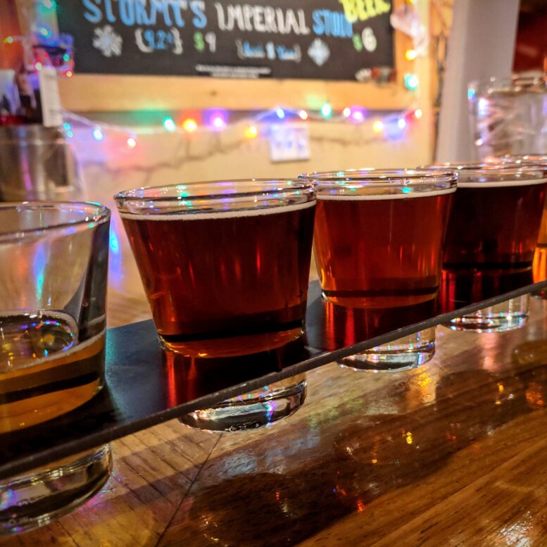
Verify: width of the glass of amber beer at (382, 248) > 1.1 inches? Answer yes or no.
Yes.
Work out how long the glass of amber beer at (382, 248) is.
About 3.8 inches.
